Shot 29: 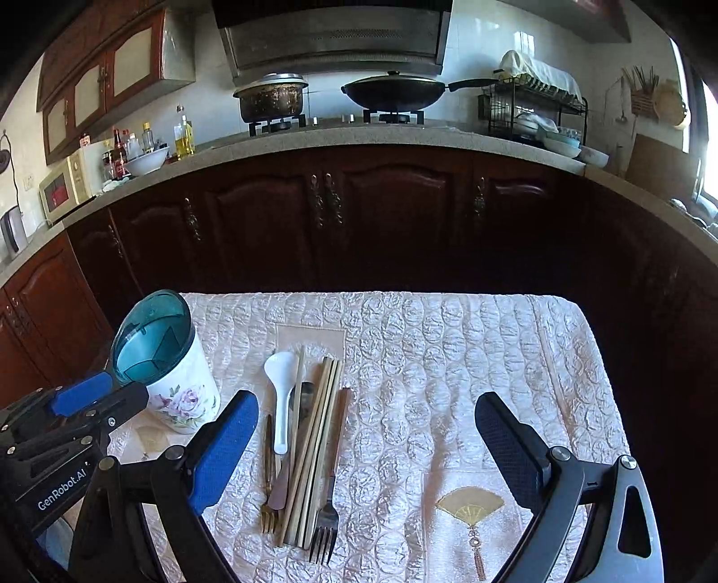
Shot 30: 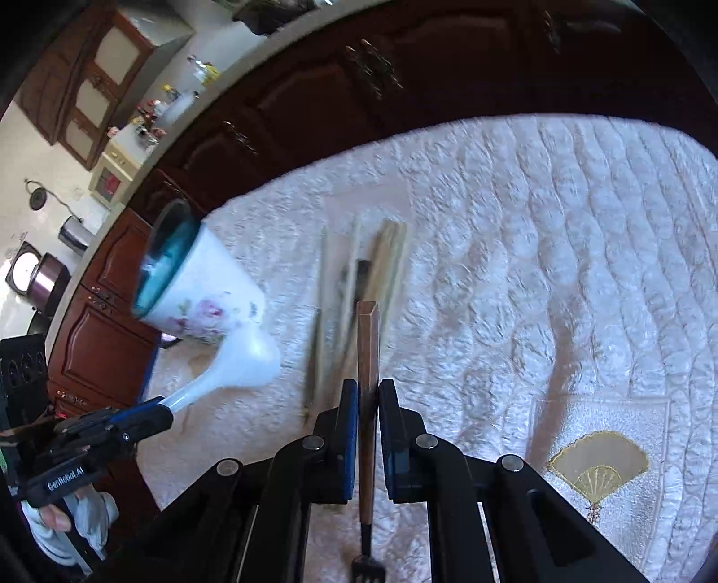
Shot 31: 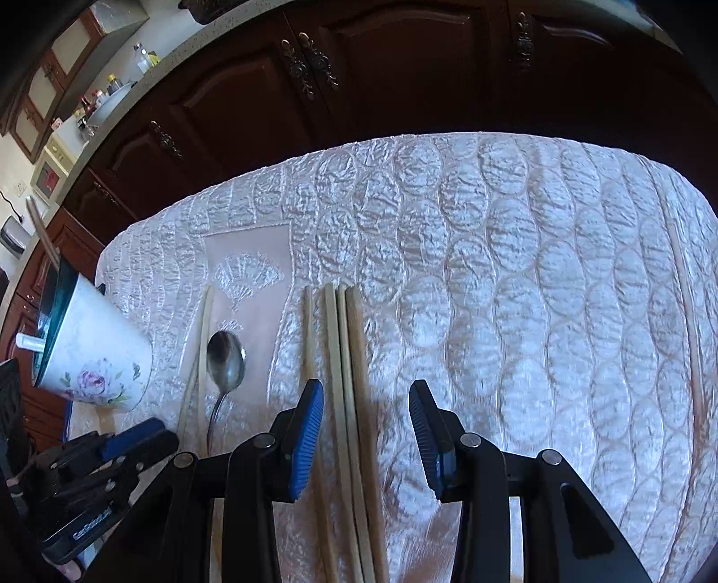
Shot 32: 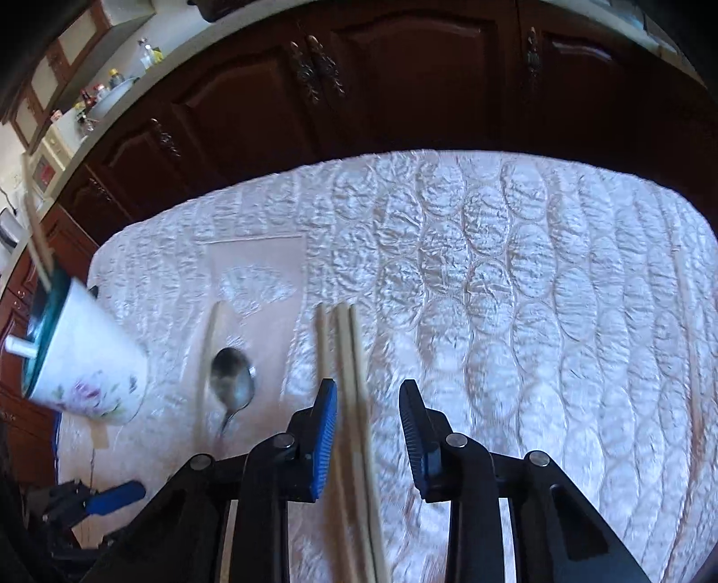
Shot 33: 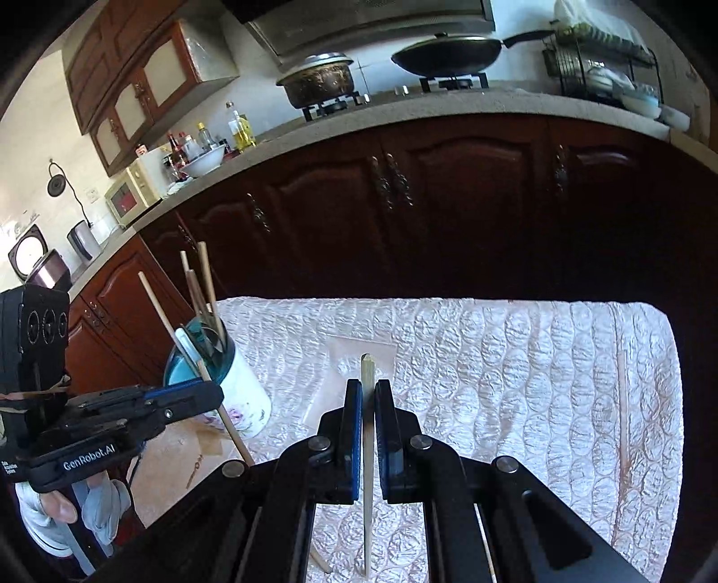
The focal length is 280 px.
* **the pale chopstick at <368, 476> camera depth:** 10.9 cm
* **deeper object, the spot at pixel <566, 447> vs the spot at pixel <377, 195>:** The spot at pixel <377, 195>
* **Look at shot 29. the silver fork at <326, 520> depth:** 21.1 cm
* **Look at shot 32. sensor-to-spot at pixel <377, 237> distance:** 16.9 cm
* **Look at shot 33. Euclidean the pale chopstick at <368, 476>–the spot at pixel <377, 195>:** 66.3 cm
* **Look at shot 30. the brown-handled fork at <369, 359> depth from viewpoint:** 12.3 cm
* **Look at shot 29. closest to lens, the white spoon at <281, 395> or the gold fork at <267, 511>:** The gold fork
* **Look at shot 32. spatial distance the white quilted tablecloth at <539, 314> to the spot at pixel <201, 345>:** 23.6 cm
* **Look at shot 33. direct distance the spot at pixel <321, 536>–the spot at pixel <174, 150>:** 149.3 cm
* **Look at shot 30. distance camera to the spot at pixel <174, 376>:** 31.8 cm
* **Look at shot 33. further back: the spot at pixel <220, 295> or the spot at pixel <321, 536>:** The spot at pixel <220, 295>
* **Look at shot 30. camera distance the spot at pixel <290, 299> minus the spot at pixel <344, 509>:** 12.0 cm
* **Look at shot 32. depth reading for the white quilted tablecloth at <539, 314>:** 13.7 cm
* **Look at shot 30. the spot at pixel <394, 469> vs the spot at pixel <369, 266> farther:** The spot at pixel <369, 266>
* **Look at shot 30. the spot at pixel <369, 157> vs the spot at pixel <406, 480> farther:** The spot at pixel <369, 157>
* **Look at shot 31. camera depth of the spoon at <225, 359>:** 17.0 cm
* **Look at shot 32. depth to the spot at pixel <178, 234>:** 21.3 cm
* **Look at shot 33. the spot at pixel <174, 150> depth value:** 90.3 cm
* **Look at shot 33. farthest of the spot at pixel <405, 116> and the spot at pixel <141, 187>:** The spot at pixel <141, 187>
